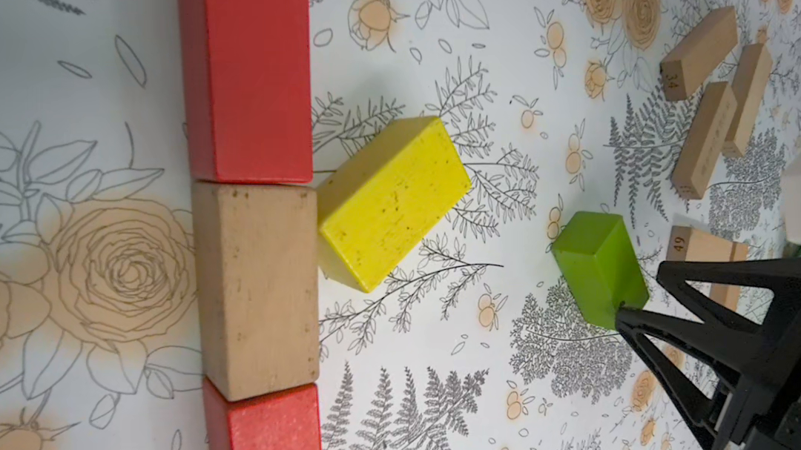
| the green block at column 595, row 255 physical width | 39 mm |
